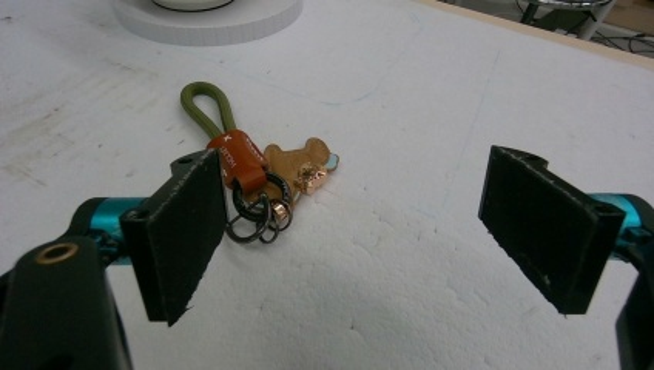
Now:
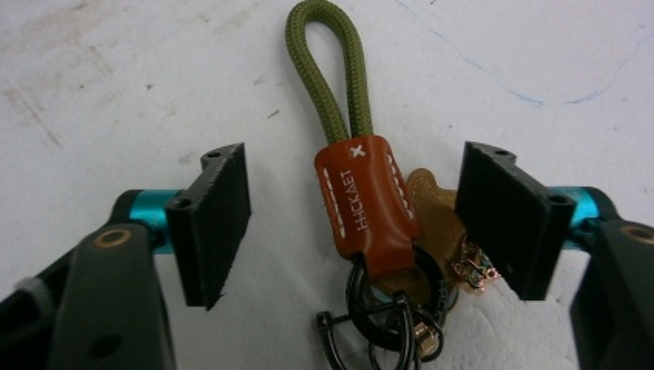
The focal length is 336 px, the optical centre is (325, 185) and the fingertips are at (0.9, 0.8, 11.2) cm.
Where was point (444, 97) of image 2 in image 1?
[282, 113]
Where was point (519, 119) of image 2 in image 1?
[327, 114]
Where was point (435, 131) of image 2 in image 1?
[279, 129]
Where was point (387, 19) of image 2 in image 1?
[242, 85]
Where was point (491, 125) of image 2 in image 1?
[312, 120]
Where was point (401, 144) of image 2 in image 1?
[260, 139]
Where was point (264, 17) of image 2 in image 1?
[167, 99]
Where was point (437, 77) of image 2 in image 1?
[276, 105]
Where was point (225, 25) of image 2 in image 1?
[144, 107]
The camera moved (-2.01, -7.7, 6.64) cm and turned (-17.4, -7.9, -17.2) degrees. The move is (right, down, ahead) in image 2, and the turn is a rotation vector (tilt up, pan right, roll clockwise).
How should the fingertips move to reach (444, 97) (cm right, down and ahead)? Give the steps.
Match in image 1: (282, 113)
Lens distortion: small
Without the rotation = (282, 113) rotated by (17.4, 7.9, 17.2) degrees = (368, -7)
Shift in y = -7 - 97 = -104 px
Pixels from centre = -7 - 185 = -192 px
Depth = (focal length × move down - pixels from centre × move ahead) / shift = (336 × (-7.7) - (-192) × 6.64) / (-104) = (-2587.2 - (-1274.88)) / (-104) = -1312.32 / (-104) = 12.6 cm
Right of the camera = (x - centre x) × depth / focal length = (444 - 325) × 12.6 / 336 = 4.5 cm
Down from the camera = (y - centre y) × depth / focal length = (97 - 185) × 12.6 / 336 = -3.3 cm
From the fingertips = (right, down, depth) - fingertips = (4.5, -3.3, 12.6) - (0.9, 0.8, 11.2) = (3.6, -4.1, 1.4) cm
Between the fingers? no
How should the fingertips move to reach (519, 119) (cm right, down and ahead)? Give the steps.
Match in image 1: (327, 114)
Lens distortion: small
Without the rotation = (327, 114) rotated by (17.4, 7.9, 17.2) degrees = (417, 8)
Shift in y = 8 - 119 = -111 px
Pixels from centre = 8 - 185 = -177 px
Depth = (focal length × move down - pixels from centre × move ahead) / shift = (336 × (-7.7) - (-177) × 6.64) / (-111) = (-2587.2 - (-1175.28)) / (-111) = -1411.92 / (-111) = 12.7 cm
Right of the camera = (x - centre x) × depth / focal length = (519 - 325) × 12.7 / 336 = 7.3 cm
Down from the camera = (y - centre y) × depth / focal length = (119 - 185) × 12.7 / 336 = -2.5 cm
From the fingertips = (right, down, depth) - fingertips = (7.3, -2.5, 12.7) - (0.9, 0.8, 11.2) = (6.4, -3.3, 1.5) cm
Between the fingers? no
